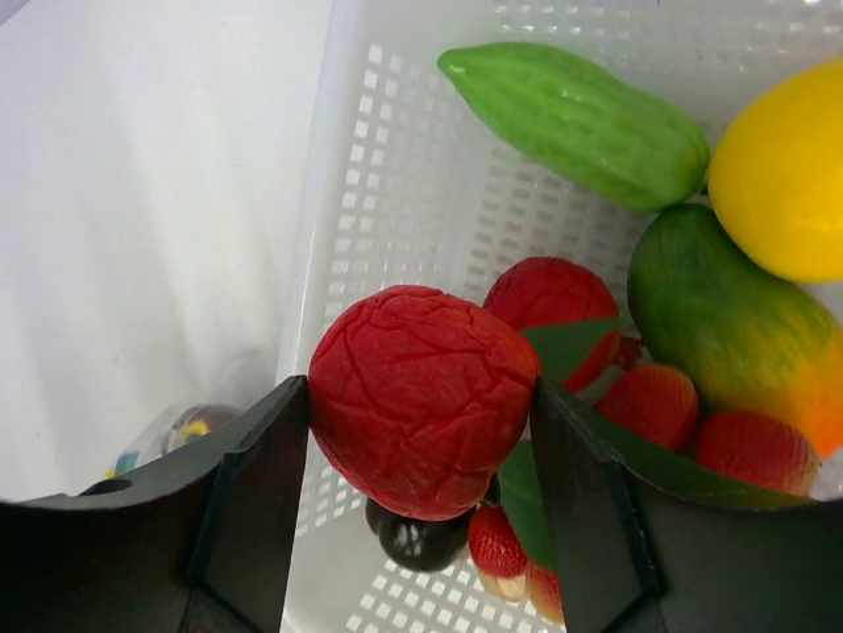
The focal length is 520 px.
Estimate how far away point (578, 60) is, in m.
0.231
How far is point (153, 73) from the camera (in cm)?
38.4
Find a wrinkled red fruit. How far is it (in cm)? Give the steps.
Location: (415, 356)
Edge pixels: (359, 489), (471, 303)
Apparent size = √((471 - 359)² + (489 - 303)²) = 217 px
Real size ≈ 5.8 cm
Distance = focal length · real size / apparent size = 520 · 5.8 / 217 = 13.9 cm
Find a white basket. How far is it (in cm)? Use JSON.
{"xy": [395, 172], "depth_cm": 25.2}
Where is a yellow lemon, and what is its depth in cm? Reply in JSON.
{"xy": [784, 172], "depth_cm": 17.9}
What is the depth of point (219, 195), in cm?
37.7
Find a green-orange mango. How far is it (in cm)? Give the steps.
Location: (725, 330)
Edge pixels: (699, 391), (789, 284)
Apparent size = √((789 - 699)² + (391 - 284)²) = 140 px
Real size ≈ 5.5 cm
Distance = focal length · real size / apparent size = 520 · 5.5 / 140 = 20.4 cm
